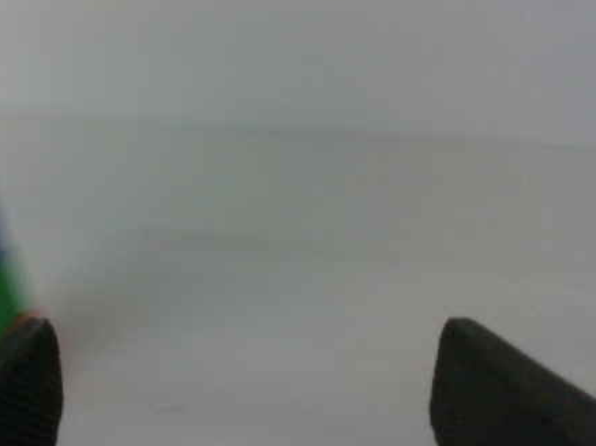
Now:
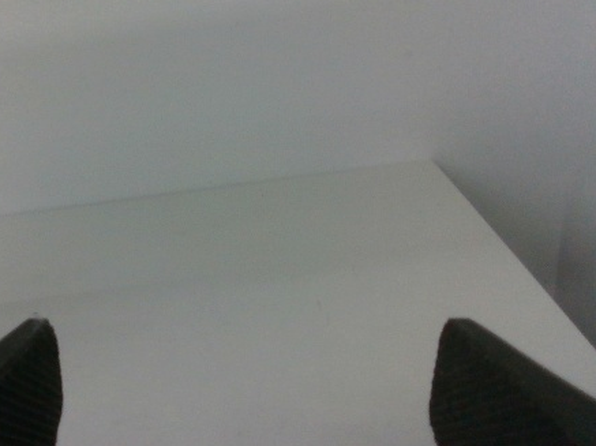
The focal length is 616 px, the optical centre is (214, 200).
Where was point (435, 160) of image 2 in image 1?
out of view
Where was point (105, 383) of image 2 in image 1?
[301, 371]
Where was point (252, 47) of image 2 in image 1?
[511, 4]
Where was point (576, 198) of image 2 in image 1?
out of view
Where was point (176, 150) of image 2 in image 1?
[390, 107]
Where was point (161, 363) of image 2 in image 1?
[360, 363]
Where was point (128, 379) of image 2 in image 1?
[325, 373]
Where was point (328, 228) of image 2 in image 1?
[559, 235]
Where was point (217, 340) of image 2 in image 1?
[422, 350]
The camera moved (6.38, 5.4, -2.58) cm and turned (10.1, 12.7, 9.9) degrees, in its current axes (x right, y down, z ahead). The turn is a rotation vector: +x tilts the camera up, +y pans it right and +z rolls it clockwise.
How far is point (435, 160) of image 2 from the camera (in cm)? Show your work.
Same point in image 1: out of view, so can't triangulate
Depth ≈ 65.6 cm
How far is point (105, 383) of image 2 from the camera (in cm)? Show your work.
Same point in image 1: (301, 371)
Lens distortion: small
Corrected for the turn = (301, 371) rotated by (-10.1, -12.7, -9.9) degrees = (205, 485)
Parallax in y = 485 - 383 = 102 px
Pixels from centre = 485 - 200 = 285 px
Depth = (focal length * move down - pixels from centre * move ahead) / parallax = (616 * 5.4 - 285 * (-2.58)) / 102 = (3326.4 - (-735.3)) / 102 = 4061.7 / 102 = 39.8 cm
